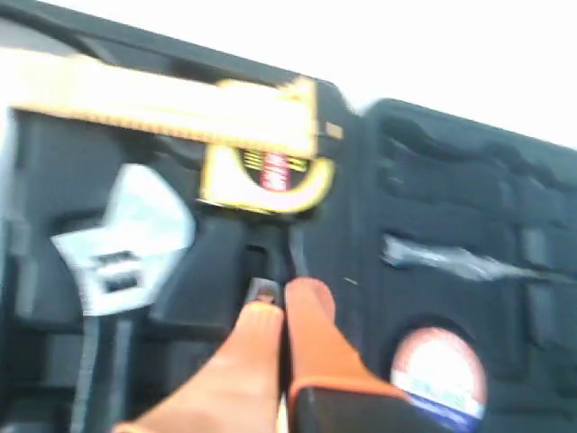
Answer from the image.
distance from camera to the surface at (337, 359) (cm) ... 8.0
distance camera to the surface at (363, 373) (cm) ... 7.7
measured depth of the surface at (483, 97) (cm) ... 28.8
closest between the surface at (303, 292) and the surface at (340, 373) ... surface at (340, 373)
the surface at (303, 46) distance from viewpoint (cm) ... 24.8
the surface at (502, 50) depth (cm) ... 30.1
